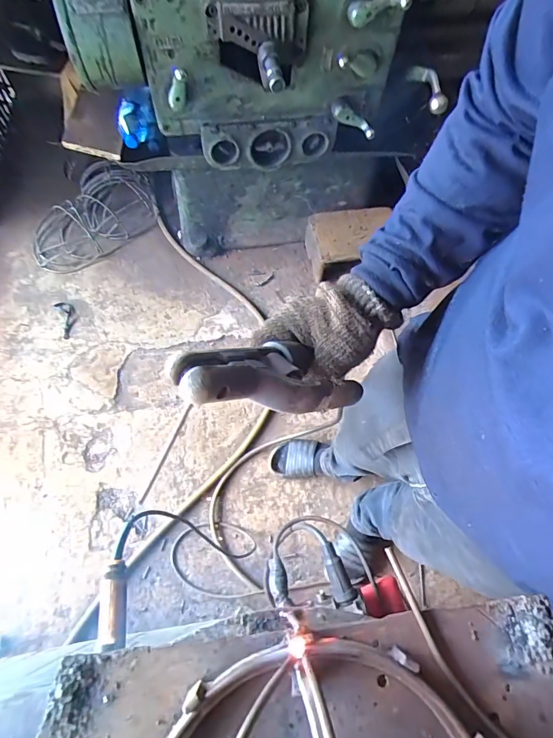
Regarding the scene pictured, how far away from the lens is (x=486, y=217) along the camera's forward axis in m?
0.338

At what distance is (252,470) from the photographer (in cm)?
114.4

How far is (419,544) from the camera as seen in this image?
1.911 ft

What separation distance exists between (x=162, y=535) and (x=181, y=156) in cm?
100.5

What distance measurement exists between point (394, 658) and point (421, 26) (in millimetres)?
1148

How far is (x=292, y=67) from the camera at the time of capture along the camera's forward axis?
84.0 cm

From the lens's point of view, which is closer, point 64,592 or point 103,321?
point 64,592

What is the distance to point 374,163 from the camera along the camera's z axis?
121.9cm

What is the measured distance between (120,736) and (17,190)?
5.603 feet

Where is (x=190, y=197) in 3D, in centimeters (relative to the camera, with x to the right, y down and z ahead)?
(-27.0, -53.6, 128.1)

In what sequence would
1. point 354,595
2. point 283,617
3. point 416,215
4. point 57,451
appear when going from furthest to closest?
1. point 57,451
2. point 354,595
3. point 416,215
4. point 283,617

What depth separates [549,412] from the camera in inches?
8.06

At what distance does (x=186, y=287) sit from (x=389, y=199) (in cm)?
72.8

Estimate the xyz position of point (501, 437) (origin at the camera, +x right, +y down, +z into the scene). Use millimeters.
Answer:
(121, 37, 221)

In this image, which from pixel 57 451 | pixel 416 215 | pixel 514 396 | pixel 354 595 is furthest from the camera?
pixel 57 451

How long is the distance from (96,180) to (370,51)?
0.958 meters

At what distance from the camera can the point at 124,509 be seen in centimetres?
109.2

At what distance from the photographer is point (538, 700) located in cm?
27.8

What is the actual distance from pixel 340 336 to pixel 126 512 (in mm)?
961

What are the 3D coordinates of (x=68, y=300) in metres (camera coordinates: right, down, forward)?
(-0.679, -0.224, 1.331)

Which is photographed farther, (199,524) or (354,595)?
(199,524)

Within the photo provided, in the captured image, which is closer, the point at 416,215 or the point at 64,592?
the point at 416,215

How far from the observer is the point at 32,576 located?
102.7 centimetres
